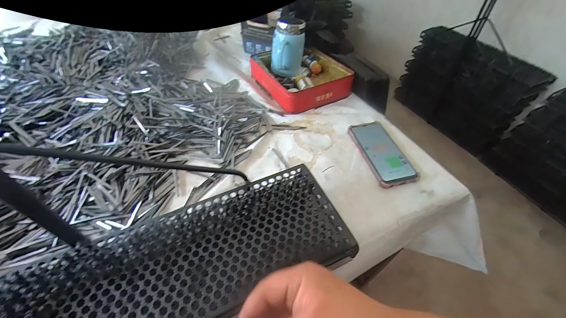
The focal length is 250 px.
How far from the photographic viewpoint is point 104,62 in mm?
712

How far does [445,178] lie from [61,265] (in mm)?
589

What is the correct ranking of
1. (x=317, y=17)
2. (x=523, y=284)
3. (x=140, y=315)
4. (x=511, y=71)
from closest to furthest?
(x=140, y=315), (x=523, y=284), (x=511, y=71), (x=317, y=17)

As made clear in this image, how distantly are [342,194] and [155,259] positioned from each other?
30.3 centimetres

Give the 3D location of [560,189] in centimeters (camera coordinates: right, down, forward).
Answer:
(117.4, 13.1, 104.0)

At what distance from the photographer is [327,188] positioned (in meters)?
0.44

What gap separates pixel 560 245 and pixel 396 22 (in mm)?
1359

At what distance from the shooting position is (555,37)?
0.93 meters

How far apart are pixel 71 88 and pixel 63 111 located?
5.78 inches

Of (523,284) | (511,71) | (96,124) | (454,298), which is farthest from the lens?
(511,71)

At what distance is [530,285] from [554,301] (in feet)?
0.23

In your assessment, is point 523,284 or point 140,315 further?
point 523,284

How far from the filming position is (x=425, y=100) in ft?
4.74

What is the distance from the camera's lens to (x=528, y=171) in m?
1.12

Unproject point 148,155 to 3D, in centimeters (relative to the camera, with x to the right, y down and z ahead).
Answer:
(-25.4, -0.6, 46.3)

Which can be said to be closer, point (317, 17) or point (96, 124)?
point (96, 124)

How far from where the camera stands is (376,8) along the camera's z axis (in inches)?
63.56

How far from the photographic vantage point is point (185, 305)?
257 mm

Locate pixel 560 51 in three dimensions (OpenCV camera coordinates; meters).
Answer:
(1.044, -0.405, 0.924)

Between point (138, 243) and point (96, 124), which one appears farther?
point (96, 124)

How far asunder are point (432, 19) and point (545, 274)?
121.2cm

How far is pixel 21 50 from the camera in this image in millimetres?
698

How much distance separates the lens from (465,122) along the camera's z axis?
1293 millimetres
